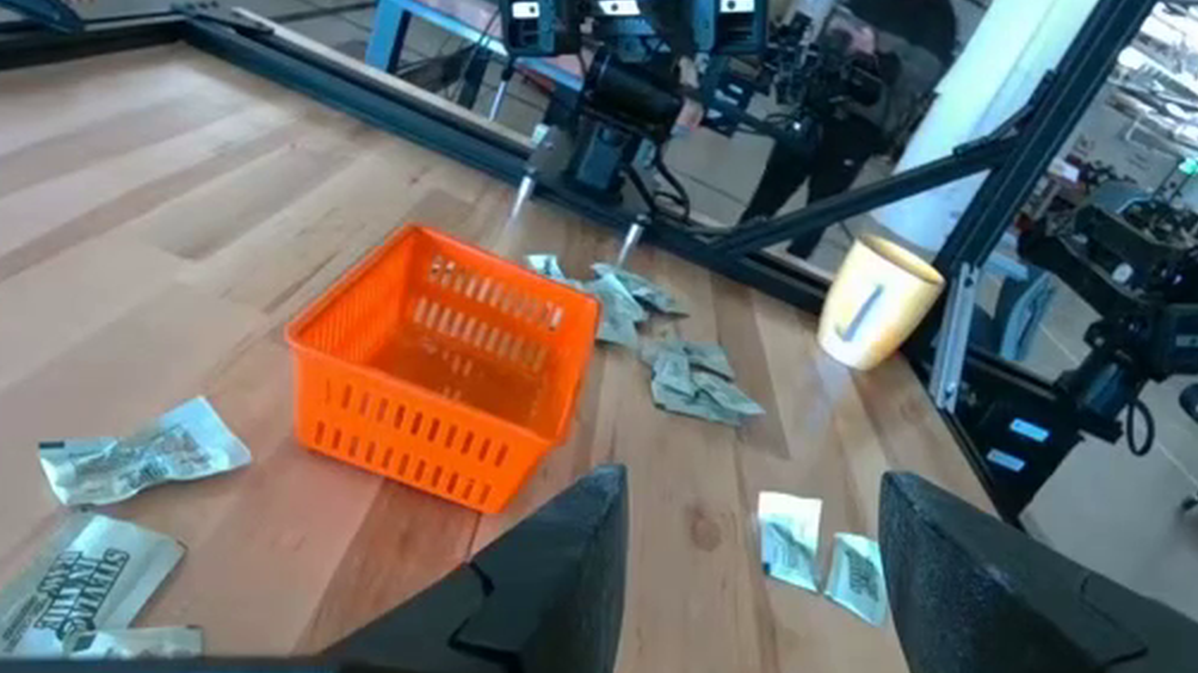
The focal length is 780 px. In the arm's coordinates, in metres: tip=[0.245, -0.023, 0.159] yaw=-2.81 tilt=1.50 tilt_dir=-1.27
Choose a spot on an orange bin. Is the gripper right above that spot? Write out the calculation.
Orange bin: pixel (442, 344)
Where the gripper would land: below the image
Gap right in the image: about -0.099 m
Gap up in the image: about 0.308 m
Image right, in the arm's axes = (cos(yaw), sin(yaw)) = (cos(-2.81), sin(-2.81)) = (-0.946, -0.326)
Image up, in the arm's axes = (-sin(yaw), cos(yaw)) = (0.326, -0.946)
Move = gap right * image right + gap up * image up = -0.099 * (-0.946, -0.326) + 0.308 * (0.326, -0.946) = (0.194, -0.259) m
Goal = tip + move = (0.245, -0.023) + (0.194, -0.259) = (0.439, -0.282) m
Length of the move = sqrt(0.194^2 + (-0.259)^2) = 0.324 m
Lined up (within 0.02 m)? 0.324 >= 0.02, so no
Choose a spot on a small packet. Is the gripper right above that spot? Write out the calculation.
Small packet: pixel (103, 468)
Where the gripper would land: below the image
Gap right in the image: about -0.169 m
Gap up in the image: about 0.142 m
Image right, in the arm's axes = (cos(yaw), sin(yaw)) = (cos(-2.81), sin(-2.81)) = (-0.946, -0.326)
Image up, in the arm's axes = (-sin(yaw), cos(yaw)) = (0.326, -0.946)
Move = gap right * image right + gap up * image up = -0.169 * (-0.946, -0.326) + 0.142 * (0.326, -0.946) = (0.206, -0.079) m
Goal = tip + move = (0.245, -0.023) + (0.206, -0.079) = (0.451, -0.102) m
Length of the move = sqrt(0.206^2 + (-0.079)^2) = 0.221 m
Lined up (within 0.02 m)? 0.221 >= 0.02, so no
